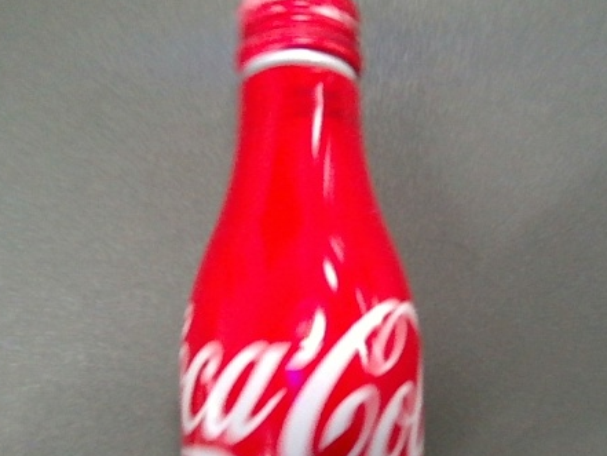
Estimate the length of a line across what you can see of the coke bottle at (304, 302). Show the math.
True size ~ 4.3 cm
Endpoints: (189, 302), (410, 302)
Size in pixels = 410 - 189 = 221 px
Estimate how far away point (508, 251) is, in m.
0.156
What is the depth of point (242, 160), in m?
0.104
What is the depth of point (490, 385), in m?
0.162
